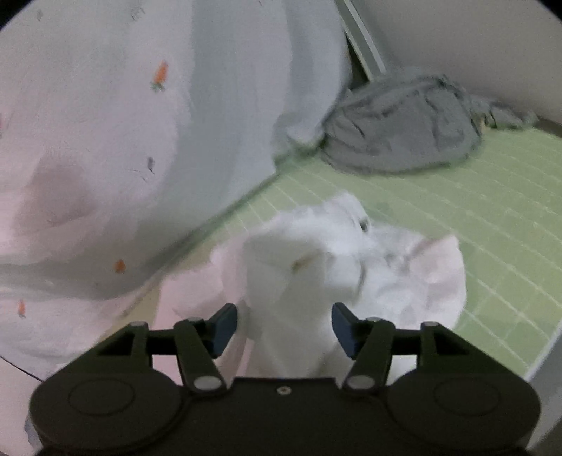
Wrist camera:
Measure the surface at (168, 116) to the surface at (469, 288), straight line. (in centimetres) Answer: approx 59.9 cm
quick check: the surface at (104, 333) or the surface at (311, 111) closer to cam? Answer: The surface at (311, 111), by the look of it.
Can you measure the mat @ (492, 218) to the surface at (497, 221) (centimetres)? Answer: It's about 1.0 cm.
